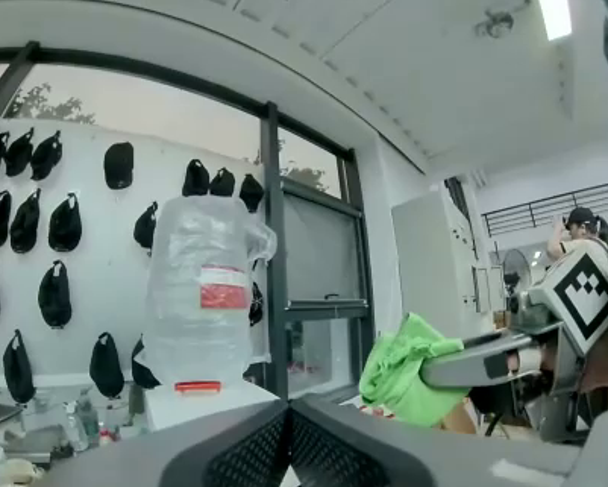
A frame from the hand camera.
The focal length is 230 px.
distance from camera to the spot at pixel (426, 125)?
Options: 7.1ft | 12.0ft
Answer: 7.1ft
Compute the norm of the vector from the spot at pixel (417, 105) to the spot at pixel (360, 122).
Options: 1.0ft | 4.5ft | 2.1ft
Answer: 2.1ft
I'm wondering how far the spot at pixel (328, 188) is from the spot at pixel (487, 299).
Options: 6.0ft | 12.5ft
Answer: 6.0ft
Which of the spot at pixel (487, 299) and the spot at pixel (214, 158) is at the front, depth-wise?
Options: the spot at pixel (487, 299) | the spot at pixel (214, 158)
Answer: the spot at pixel (214, 158)
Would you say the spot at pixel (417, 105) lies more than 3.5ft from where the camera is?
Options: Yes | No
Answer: Yes
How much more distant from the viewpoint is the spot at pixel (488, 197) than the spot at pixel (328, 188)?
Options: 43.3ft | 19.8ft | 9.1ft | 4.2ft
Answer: 9.1ft
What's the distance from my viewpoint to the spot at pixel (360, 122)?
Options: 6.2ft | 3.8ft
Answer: 6.2ft
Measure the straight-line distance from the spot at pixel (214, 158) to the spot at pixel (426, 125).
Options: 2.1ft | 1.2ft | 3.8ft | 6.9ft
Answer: 6.9ft
